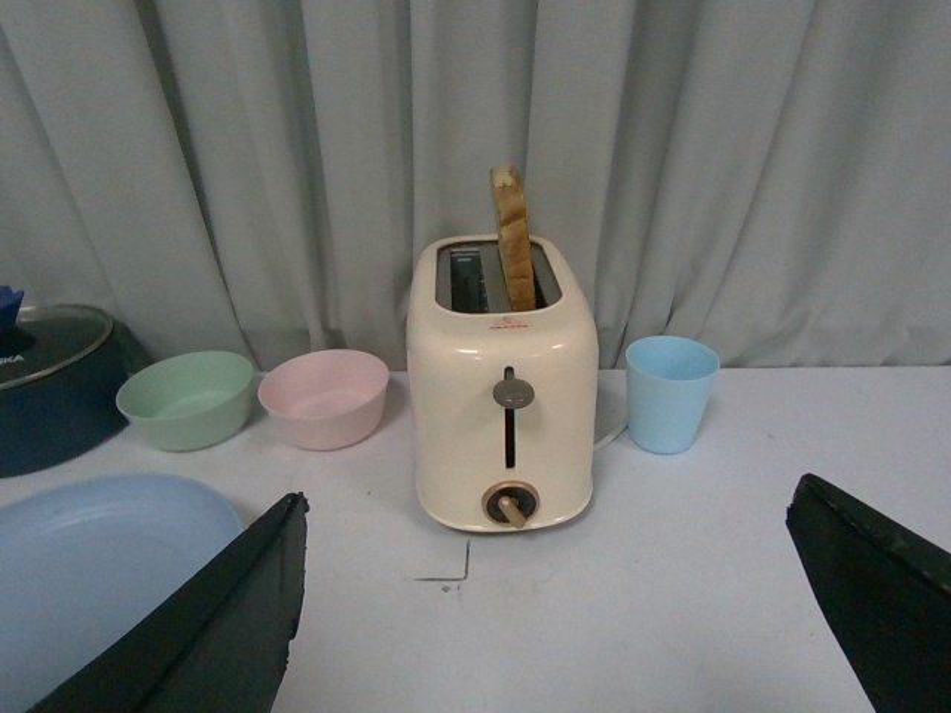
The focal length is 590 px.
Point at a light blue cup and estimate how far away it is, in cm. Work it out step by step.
Location: (675, 409)
Edge pixels: (672, 336), (672, 453)
Span in pixels = 453 - 336 = 117 px
Real span ≈ 10.2 cm
Depth = focal length · real span / span in pixels = 590 · 10.2 / 117 = 51.4 cm
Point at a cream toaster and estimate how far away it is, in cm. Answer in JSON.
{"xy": [502, 379], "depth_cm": 35.5}
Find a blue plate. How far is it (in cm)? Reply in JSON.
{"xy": [97, 550], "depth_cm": 41.4}
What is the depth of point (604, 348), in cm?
60.9
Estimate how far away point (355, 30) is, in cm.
43.7
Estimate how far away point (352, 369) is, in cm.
58.7
